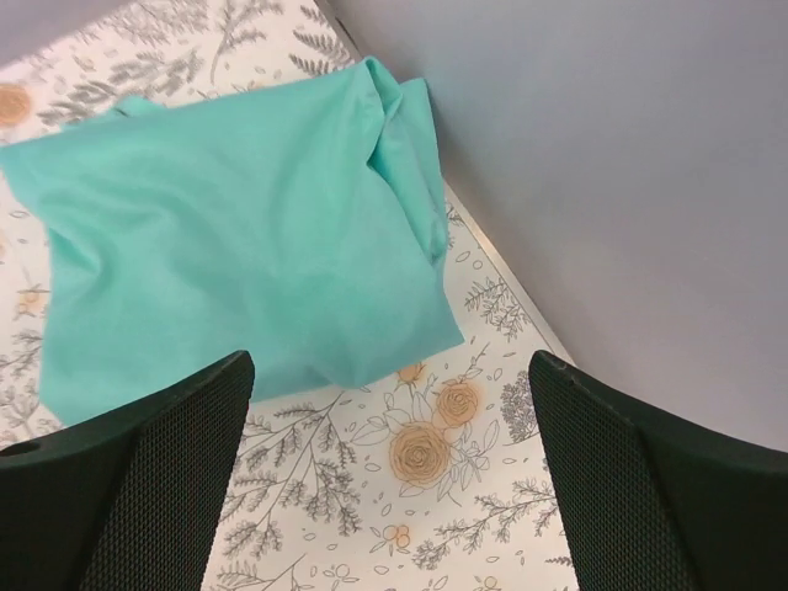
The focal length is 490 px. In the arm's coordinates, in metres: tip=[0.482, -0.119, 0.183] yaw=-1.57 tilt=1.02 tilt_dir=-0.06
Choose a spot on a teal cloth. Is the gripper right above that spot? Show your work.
Teal cloth: pixel (266, 222)
Going straight down, the gripper lands at: (373, 368)
Gap right in the image: about -0.064 m
Gap up in the image: about 0.086 m
Image right, in the arm's axes = (cos(yaw), sin(yaw)) = (cos(-1.57), sin(-1.57)) = (0.001, -1.000)
Image up, in the arm's axes = (-sin(yaw), cos(yaw)) = (1.000, 0.001)
Move = gap right * image right + gap up * image up = -0.064 * (0.001, -1.000) + 0.086 * (1.000, 0.001) = (0.086, 0.064) m
Goal = tip + move = (0.482, -0.119) + (0.086, 0.064) = (0.568, -0.055) m
Distance to move = sqrt(0.086^2 + 0.064^2) = 0.107 m
Lined up (within 0.02 m)? 0.107 >= 0.02, so no
